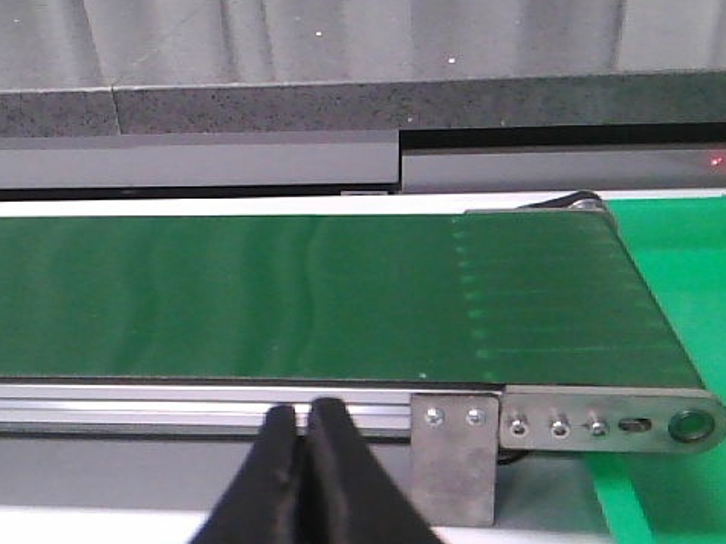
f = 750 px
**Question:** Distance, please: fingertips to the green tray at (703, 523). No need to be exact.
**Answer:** Around 25 centimetres to the green tray at (703, 523).

